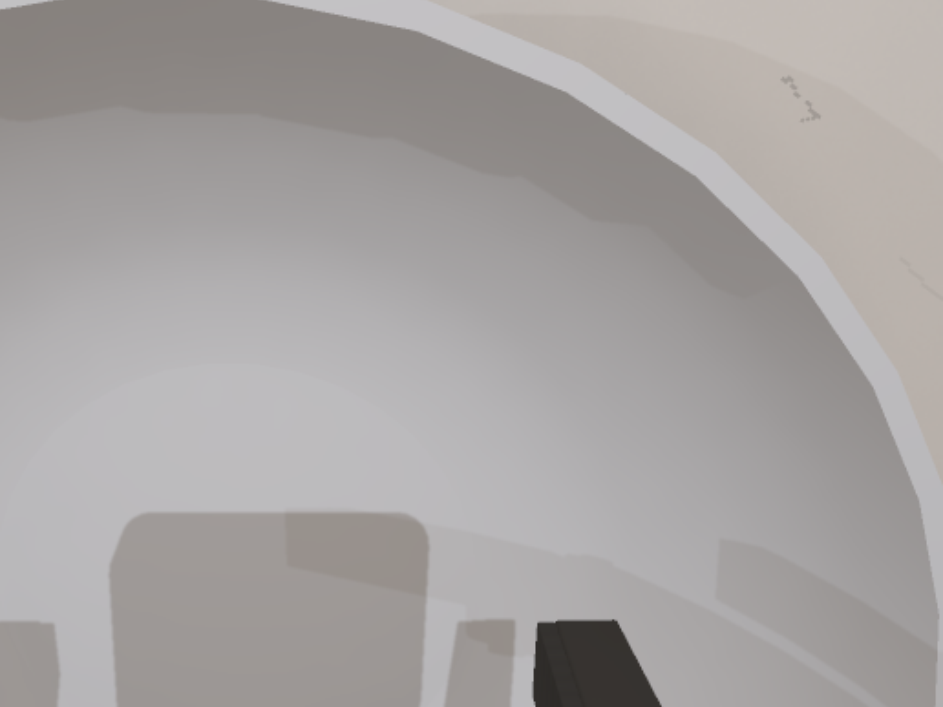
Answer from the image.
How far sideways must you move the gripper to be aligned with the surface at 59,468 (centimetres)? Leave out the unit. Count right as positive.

-3.5

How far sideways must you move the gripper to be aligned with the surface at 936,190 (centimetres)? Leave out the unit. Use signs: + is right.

10.0

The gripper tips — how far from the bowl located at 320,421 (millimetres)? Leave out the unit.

51

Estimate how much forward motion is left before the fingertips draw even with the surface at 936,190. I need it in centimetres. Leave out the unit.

5.4

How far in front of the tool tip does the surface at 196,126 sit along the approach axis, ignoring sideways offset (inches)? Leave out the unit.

1.1

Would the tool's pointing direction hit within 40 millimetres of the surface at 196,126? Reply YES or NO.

NO.

